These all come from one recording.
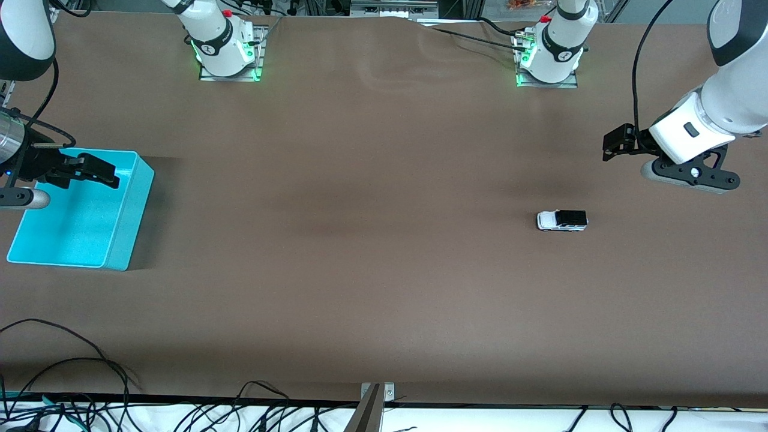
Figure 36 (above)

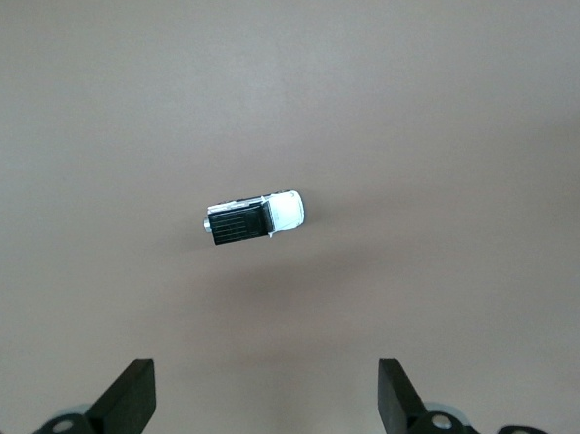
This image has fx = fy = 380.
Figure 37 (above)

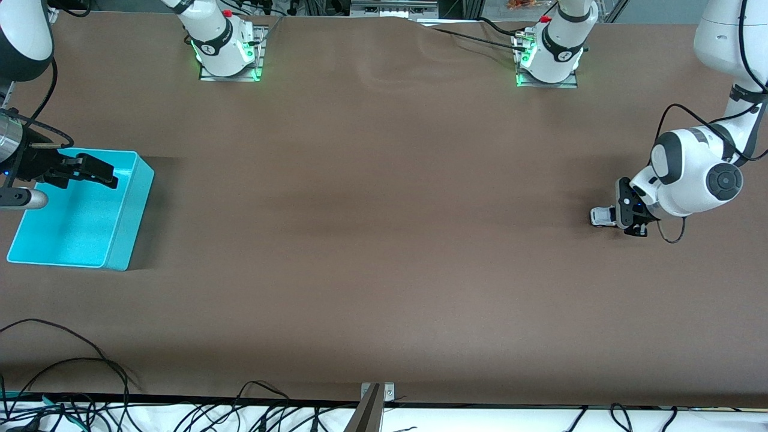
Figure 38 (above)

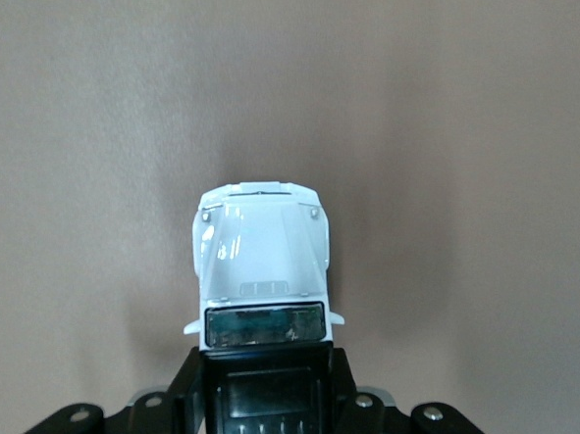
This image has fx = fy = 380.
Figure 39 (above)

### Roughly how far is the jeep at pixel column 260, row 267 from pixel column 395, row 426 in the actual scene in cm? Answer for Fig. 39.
6.5

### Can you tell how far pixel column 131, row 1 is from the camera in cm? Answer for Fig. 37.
46.7

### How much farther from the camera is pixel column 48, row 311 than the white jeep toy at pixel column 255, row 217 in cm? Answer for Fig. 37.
8.4

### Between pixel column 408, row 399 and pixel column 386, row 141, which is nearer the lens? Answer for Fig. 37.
pixel column 408, row 399

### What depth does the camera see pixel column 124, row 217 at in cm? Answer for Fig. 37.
52.3

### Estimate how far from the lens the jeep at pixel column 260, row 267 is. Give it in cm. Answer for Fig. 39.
13.5

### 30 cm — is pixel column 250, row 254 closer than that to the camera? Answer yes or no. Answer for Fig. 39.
yes

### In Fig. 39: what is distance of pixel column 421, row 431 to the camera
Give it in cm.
9.9

